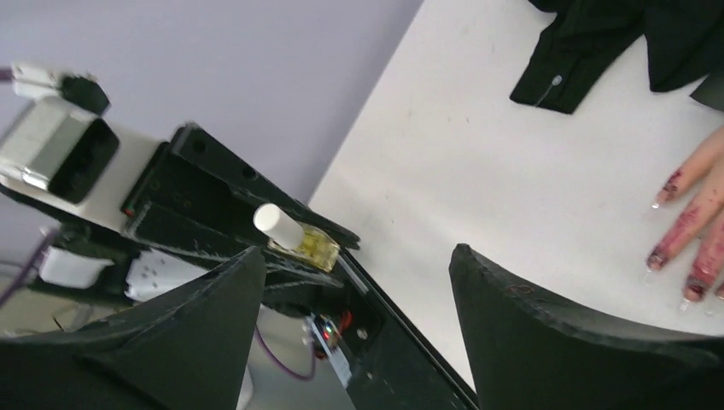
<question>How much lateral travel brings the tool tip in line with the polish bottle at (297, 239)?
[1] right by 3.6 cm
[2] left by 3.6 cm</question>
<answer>[2]</answer>
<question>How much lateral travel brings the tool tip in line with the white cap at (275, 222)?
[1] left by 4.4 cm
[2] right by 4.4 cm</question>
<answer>[1]</answer>
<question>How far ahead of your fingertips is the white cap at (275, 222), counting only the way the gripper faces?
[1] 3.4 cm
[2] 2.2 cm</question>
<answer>[1]</answer>
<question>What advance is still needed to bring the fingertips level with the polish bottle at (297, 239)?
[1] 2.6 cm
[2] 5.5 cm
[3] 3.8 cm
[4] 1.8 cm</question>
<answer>[3]</answer>
